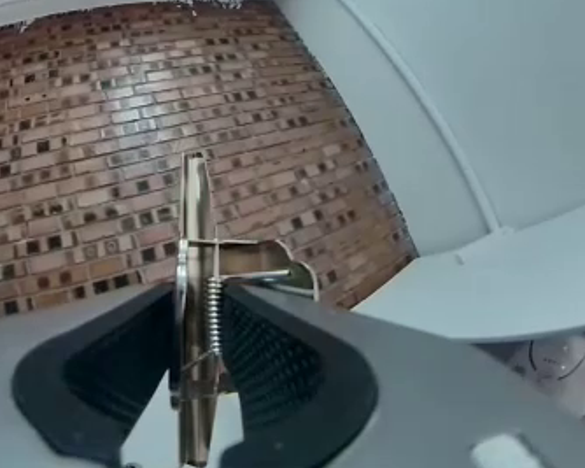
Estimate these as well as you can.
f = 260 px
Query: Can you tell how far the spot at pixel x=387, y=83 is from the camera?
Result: about 1.10 m
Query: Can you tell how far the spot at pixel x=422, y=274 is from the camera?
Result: about 1.12 m
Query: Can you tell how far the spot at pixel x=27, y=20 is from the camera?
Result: about 0.56 m
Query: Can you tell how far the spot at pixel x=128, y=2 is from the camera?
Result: about 0.85 m
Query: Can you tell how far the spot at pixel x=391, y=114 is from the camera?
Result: about 1.16 m
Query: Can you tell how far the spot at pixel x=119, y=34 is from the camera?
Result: about 0.81 m
